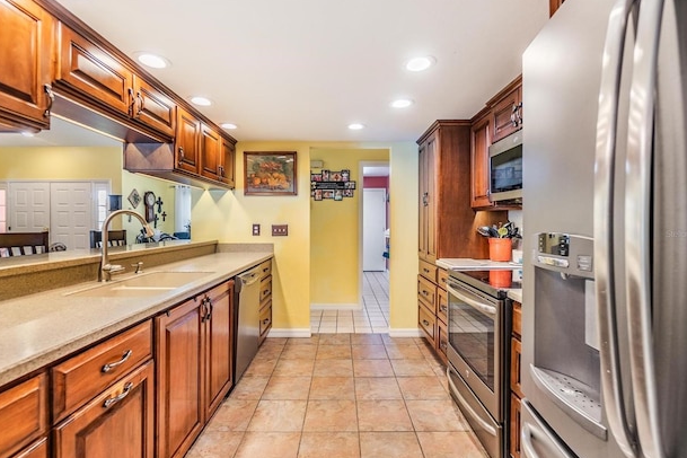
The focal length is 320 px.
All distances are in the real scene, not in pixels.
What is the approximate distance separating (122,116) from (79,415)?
148 cm

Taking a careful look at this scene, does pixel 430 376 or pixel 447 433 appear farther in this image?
pixel 430 376

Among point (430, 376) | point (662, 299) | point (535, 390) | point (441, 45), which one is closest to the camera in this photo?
point (662, 299)

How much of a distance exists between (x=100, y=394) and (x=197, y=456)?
0.92 m

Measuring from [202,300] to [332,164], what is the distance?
3.19m

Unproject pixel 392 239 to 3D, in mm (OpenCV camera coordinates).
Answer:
(544, 122, 3578)

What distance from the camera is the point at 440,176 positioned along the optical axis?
2930 millimetres

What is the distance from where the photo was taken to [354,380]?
8.23 feet

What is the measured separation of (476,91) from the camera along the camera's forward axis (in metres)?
2.24

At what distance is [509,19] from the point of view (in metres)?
1.45

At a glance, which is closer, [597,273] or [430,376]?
[597,273]

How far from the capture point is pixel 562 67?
0.79 meters

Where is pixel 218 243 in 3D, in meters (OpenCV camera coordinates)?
(-1.40, 0.16, 3.58)

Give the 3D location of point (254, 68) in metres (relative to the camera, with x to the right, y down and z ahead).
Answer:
(-0.52, -0.94, 1.89)

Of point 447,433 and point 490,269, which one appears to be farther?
point 490,269

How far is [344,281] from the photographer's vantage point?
4.63 metres

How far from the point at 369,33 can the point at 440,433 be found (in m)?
2.22

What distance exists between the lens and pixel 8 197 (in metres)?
3.28

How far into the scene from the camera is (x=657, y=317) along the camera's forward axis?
51 centimetres

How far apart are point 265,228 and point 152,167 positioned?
1.48m

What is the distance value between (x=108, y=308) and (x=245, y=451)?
3.57ft

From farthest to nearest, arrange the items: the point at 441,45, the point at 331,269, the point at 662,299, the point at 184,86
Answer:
the point at 331,269
the point at 184,86
the point at 441,45
the point at 662,299

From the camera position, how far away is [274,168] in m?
3.56
